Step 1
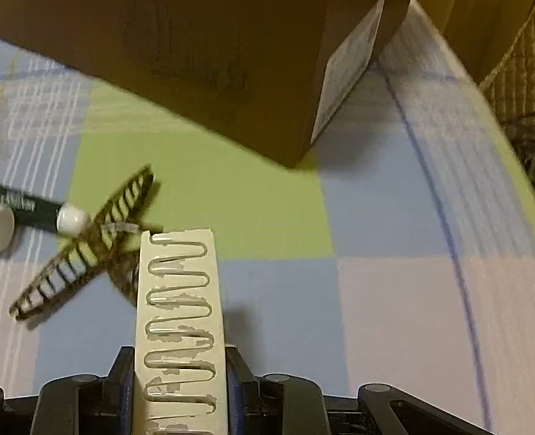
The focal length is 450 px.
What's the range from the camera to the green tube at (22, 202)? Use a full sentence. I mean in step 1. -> By my estimate, the green tube at (22, 202) is 224 millimeters from the camera.
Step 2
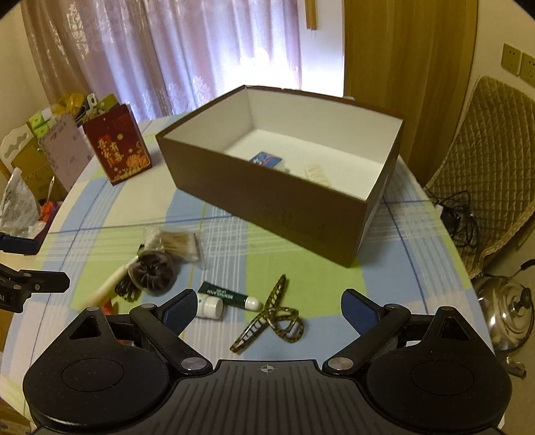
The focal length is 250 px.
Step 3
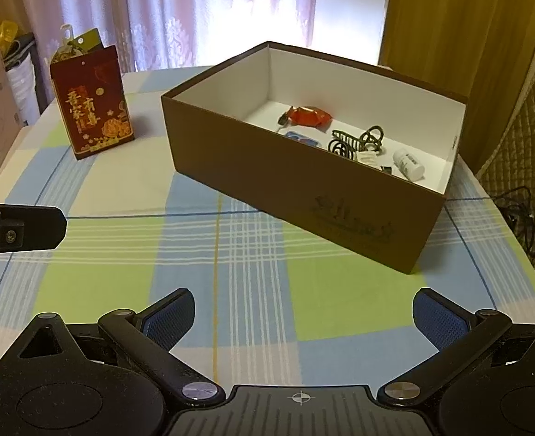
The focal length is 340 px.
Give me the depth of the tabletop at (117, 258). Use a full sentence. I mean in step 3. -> The photo places the tabletop at (117, 258) at a depth of 374 millimeters.
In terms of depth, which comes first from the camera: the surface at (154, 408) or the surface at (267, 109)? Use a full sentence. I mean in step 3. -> Checking the surface at (154, 408) against the surface at (267, 109), the one with less depth is the surface at (154, 408).
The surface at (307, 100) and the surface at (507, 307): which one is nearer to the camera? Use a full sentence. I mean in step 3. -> Between the surface at (307, 100) and the surface at (507, 307), the one that comes first in depth is the surface at (507, 307).
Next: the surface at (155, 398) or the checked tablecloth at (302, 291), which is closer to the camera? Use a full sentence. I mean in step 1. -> Of the surface at (155, 398) and the checked tablecloth at (302, 291), the lower depth value goes to the surface at (155, 398).
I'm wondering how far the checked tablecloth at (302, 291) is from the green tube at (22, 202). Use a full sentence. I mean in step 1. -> In the real scene, the green tube at (22, 202) and the checked tablecloth at (302, 291) are separated by 158 millimeters, point to point.
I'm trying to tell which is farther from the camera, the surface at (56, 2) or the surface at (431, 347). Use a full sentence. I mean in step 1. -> Between the surface at (56, 2) and the surface at (431, 347), the greater distance from the camera belongs to the surface at (56, 2).
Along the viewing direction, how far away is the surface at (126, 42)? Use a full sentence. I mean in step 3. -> The surface at (126, 42) is at a depth of 1353 millimeters.
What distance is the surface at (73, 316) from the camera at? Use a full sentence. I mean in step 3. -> By my estimate, the surface at (73, 316) is 319 millimeters from the camera.
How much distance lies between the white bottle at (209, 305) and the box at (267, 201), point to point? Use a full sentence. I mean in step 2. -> Measured point to point, the white bottle at (209, 305) and the box at (267, 201) are 142 millimeters apart.
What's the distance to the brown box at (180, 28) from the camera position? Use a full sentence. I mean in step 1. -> The z-distance from the camera to the brown box at (180, 28) is 232 millimeters.
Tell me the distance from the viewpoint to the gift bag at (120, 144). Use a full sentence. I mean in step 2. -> By my estimate, the gift bag at (120, 144) is 427 millimeters from the camera.
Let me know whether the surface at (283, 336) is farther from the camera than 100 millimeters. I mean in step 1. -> yes
